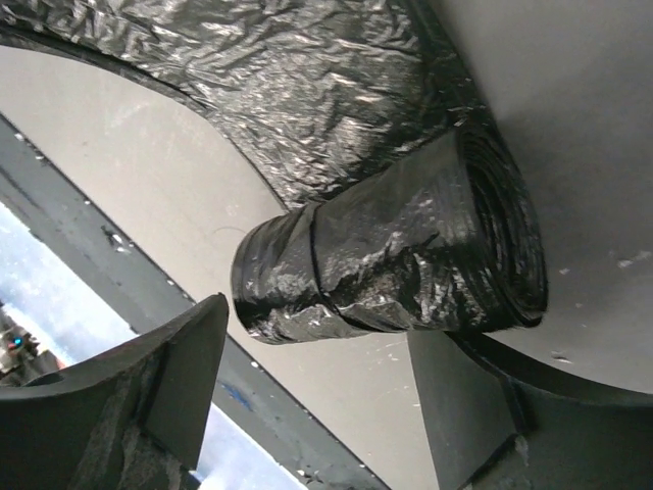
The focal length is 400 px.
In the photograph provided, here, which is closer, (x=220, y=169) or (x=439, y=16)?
(x=439, y=16)

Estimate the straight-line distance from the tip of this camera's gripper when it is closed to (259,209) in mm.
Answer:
46

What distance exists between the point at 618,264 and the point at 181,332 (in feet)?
0.376

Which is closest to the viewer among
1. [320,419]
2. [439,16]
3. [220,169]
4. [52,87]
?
[439,16]

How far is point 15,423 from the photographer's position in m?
0.048

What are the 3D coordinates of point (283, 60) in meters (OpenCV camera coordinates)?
(-0.012, -0.054, 0.115)

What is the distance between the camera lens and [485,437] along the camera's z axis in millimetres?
81

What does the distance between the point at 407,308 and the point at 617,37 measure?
0.224 feet

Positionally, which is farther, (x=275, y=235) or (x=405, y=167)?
(x=275, y=235)

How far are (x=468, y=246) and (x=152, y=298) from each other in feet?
0.834

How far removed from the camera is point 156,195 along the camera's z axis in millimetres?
201

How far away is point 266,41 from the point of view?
114 mm

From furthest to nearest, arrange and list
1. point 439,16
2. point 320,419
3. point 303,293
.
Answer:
1. point 320,419
2. point 303,293
3. point 439,16

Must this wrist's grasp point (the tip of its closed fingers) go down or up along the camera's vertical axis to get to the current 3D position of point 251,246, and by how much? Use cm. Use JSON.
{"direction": "up", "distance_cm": 2.1}

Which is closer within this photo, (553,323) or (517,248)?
(517,248)

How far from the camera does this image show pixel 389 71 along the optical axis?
0.101 m

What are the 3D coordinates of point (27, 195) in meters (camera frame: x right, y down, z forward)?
(-0.215, -0.038, 0.284)

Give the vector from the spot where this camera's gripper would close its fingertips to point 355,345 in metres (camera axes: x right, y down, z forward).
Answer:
(0.017, 0.026, 0.039)

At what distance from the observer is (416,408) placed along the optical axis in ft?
0.634

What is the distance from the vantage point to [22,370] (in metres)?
0.828

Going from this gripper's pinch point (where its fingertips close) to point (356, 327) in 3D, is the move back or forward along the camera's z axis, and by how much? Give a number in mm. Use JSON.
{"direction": "back", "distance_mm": 42}

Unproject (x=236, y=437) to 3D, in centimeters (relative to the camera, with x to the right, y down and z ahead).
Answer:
(-8.6, 18.0, 37.9)

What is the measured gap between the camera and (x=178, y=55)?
132 millimetres

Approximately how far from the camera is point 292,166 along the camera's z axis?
13.8cm

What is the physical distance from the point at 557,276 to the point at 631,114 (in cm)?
4.7

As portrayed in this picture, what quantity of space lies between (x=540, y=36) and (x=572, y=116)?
0.019 metres

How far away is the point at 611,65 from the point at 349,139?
6.5 centimetres
